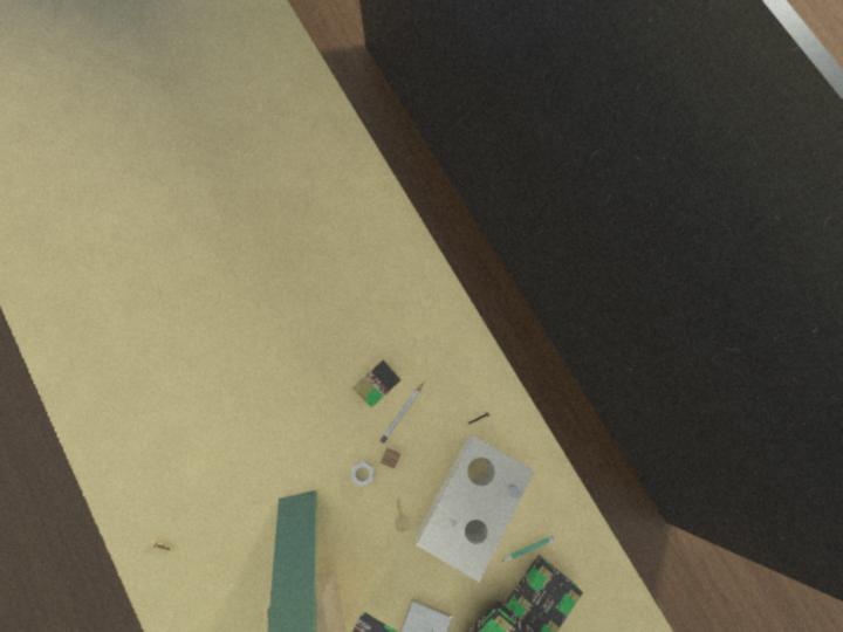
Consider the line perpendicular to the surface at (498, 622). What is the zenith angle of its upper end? around 22°
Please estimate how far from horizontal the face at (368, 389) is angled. around 49°
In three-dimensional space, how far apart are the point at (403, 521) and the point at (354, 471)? around 105 mm
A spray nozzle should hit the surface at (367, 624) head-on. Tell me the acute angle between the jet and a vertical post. around 0°
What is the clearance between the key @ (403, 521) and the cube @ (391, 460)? around 44 mm
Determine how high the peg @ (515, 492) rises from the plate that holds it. around 24 mm
